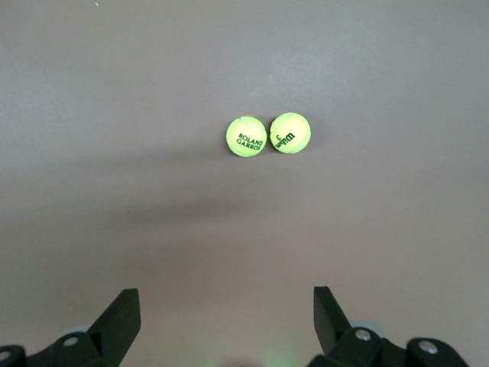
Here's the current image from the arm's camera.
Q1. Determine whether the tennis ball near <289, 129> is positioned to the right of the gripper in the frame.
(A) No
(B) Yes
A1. B

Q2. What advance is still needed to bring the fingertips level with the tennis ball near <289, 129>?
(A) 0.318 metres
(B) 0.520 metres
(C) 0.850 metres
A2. A

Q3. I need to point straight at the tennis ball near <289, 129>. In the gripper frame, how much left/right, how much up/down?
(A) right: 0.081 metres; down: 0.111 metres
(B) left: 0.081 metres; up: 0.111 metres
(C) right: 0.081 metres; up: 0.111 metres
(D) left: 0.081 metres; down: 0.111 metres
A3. C

